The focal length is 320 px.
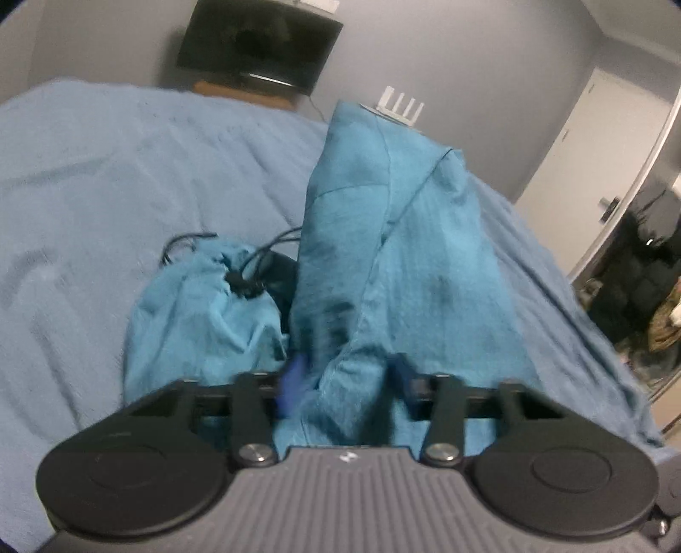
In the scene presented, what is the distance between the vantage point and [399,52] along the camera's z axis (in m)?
1.74

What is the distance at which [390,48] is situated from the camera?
1704mm

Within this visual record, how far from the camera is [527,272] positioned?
74.6 centimetres

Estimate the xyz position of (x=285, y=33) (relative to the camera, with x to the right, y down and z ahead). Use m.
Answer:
(-0.357, -1.425, 1.350)

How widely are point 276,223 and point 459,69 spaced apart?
7.772ft

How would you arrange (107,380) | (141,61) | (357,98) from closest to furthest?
(107,380), (141,61), (357,98)

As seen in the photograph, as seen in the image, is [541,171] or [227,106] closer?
[227,106]

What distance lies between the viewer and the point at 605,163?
204.3 centimetres

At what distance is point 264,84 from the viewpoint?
5.135 ft

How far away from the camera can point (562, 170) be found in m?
2.45

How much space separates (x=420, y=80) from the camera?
75.37 inches

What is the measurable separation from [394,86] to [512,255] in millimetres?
1751

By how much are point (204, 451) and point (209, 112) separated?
0.83 metres

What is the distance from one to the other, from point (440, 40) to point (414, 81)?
0.41 meters

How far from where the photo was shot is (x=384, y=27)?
1.59 meters

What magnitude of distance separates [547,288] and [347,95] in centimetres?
181.8

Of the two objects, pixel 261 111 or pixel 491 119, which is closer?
pixel 261 111

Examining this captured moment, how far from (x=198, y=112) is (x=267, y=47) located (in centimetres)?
118.4

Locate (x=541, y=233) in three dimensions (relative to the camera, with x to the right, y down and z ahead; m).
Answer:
(1.860, -0.506, 2.630)

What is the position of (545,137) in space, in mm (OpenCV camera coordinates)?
(1988, -1505, 2505)

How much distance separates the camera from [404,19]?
1.57m

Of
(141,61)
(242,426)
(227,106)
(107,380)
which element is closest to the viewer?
(242,426)

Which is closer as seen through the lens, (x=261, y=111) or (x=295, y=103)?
(x=261, y=111)
